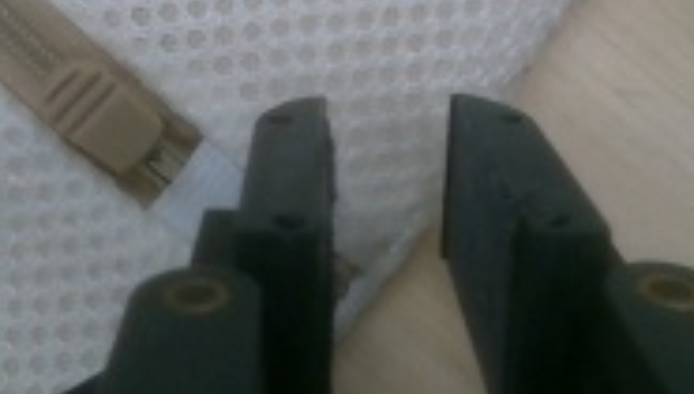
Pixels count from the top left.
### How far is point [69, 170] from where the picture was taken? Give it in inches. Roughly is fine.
around 5 inches

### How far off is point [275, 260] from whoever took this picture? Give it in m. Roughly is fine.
around 0.07 metres

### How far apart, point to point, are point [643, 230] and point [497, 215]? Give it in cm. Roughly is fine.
around 6 centimetres

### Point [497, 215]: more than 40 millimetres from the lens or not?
yep

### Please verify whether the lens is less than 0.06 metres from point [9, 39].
nope

